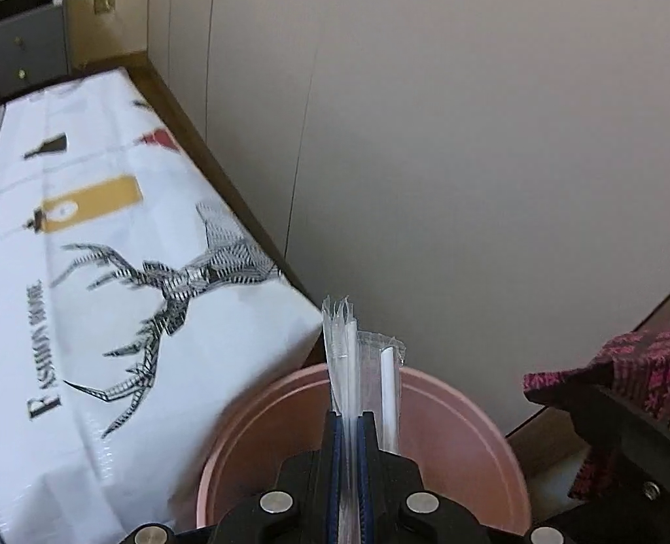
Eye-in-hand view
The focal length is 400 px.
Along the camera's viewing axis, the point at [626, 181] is twenty centimetres out.
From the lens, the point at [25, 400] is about twenty-one centimetres away.
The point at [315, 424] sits thirty-five centimetres from the camera.
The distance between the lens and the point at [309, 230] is fifty-nine centimetres.
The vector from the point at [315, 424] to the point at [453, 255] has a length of twenty centimetres.
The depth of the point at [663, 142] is seventeen centimetres.
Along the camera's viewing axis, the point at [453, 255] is thirty-six centimetres out.
